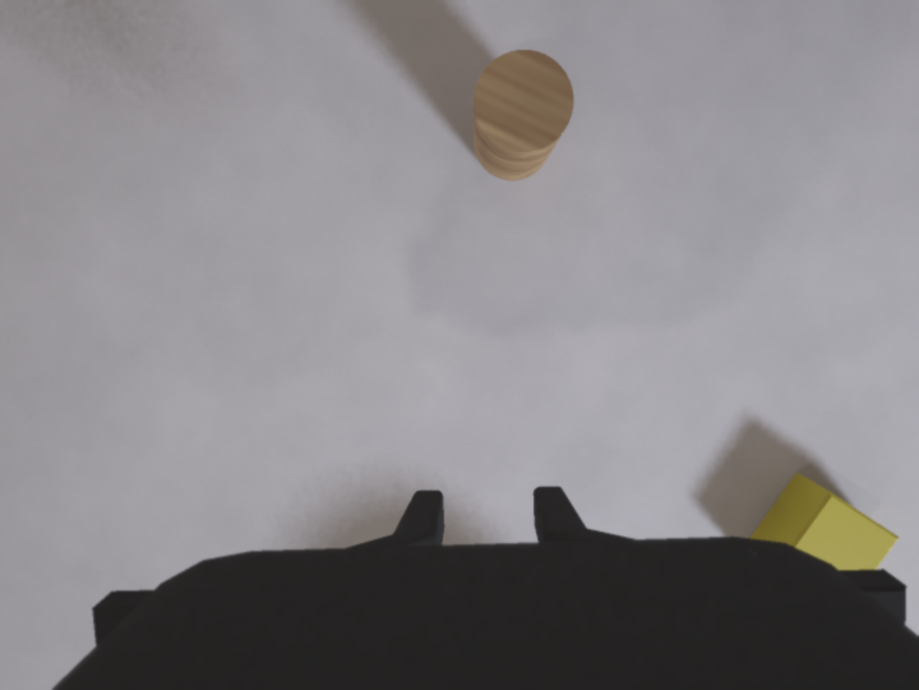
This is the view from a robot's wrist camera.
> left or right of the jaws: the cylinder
Right.
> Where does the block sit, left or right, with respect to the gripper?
Right.
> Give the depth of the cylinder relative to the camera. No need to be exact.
22 cm.
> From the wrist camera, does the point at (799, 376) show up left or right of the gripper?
Right.
